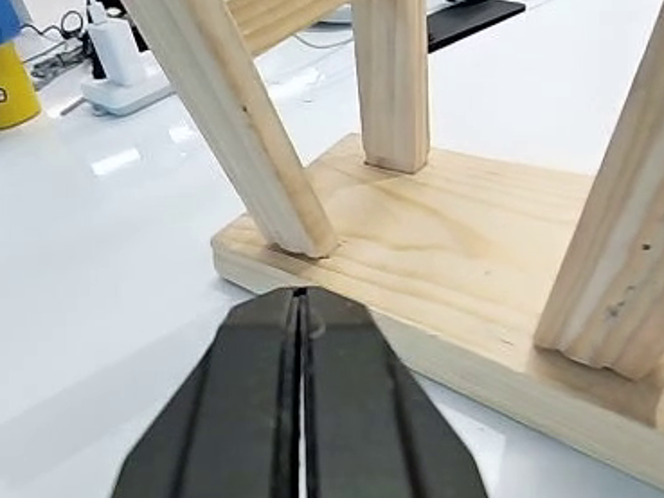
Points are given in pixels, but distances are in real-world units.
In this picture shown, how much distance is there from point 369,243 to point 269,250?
2.02 inches

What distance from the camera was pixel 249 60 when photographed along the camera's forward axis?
205mm

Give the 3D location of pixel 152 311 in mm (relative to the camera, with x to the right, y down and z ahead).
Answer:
(-101, 35, 298)

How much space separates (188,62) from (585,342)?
173mm

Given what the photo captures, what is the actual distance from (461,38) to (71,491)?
0.508 m

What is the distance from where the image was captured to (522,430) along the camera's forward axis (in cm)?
20.9

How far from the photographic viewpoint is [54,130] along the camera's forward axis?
560 millimetres

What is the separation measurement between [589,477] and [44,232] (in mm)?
374

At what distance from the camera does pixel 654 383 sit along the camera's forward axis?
0.187 metres

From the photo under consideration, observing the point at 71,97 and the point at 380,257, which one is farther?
the point at 71,97

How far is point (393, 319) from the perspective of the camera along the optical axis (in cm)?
22.6

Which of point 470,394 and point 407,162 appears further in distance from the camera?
point 407,162

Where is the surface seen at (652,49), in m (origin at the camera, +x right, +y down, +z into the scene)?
(0.065, -0.040, 0.118)

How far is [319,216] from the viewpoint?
9.94 inches

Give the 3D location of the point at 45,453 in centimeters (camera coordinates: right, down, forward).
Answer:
(-12.7, 9.1, 23.2)

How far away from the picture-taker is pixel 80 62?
754mm

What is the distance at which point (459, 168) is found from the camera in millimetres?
308

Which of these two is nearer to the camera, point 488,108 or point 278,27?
point 278,27

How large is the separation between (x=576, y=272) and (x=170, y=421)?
0.460ft

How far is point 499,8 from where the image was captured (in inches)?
22.93

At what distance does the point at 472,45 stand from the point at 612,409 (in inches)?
16.74

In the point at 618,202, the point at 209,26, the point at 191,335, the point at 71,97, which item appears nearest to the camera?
the point at 618,202

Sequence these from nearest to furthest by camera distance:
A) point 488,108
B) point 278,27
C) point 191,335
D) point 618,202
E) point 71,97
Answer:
point 618,202
point 278,27
point 191,335
point 488,108
point 71,97
